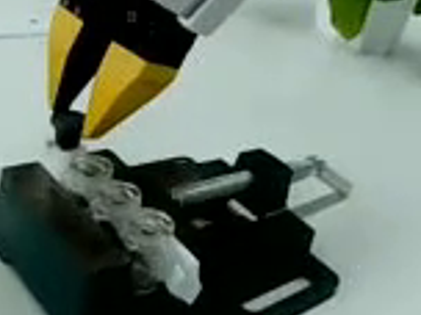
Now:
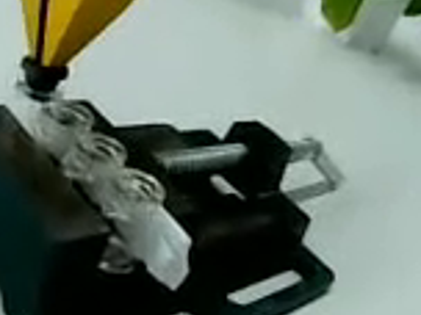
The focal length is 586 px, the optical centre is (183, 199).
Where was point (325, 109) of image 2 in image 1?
[334, 122]
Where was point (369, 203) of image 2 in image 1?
[377, 209]
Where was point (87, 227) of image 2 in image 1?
[112, 260]
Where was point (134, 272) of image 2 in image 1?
[156, 291]
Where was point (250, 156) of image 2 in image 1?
[255, 181]
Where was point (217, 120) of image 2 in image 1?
[228, 146]
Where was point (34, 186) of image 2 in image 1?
[68, 228]
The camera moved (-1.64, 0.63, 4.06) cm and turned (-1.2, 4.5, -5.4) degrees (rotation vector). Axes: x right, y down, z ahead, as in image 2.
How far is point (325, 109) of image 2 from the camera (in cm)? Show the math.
Match in image 1: (334, 122)
Lens distortion: too large to triangulate
Depth ≈ 49.5 cm
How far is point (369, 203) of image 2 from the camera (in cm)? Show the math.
Match in image 1: (377, 209)
Lens distortion: too large to triangulate
Depth ≈ 37.1 cm
